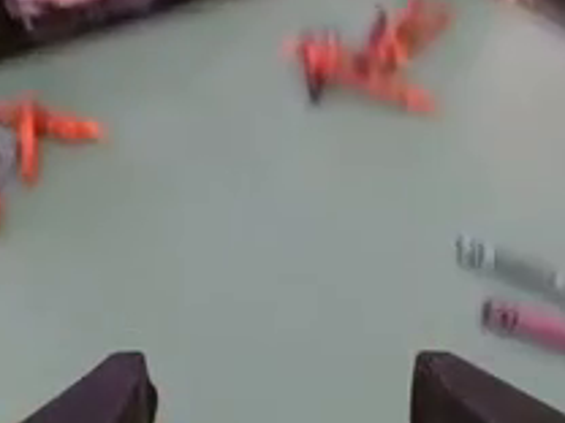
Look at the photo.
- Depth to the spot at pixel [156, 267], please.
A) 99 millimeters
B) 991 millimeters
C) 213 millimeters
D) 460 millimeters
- D
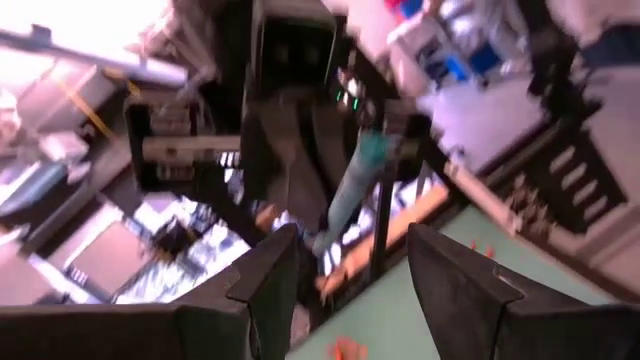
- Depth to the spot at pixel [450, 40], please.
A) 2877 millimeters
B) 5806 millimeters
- A
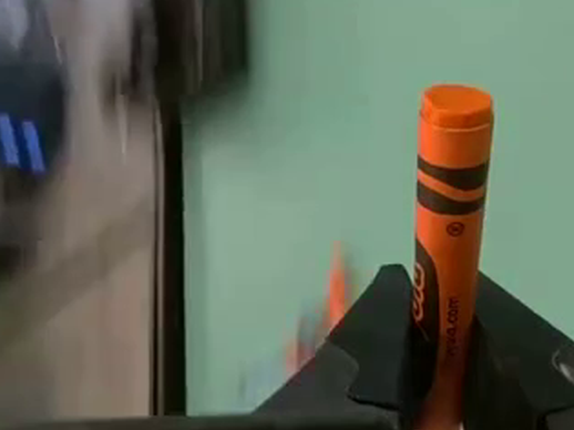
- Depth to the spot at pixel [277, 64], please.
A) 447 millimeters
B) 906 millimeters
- A
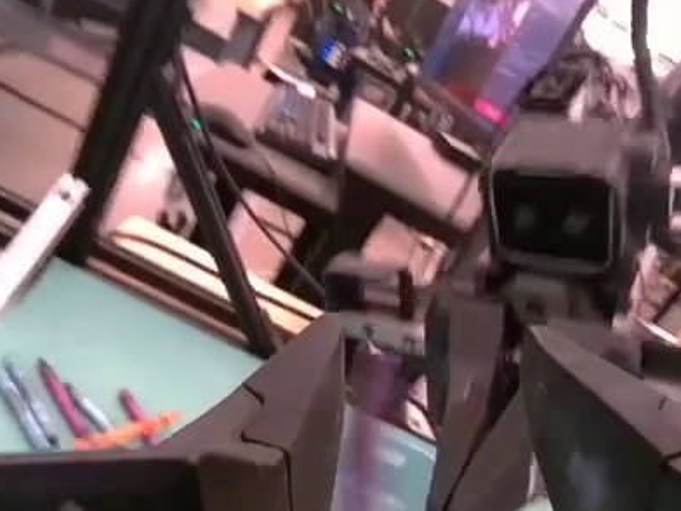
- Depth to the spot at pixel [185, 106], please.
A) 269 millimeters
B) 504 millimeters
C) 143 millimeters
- B
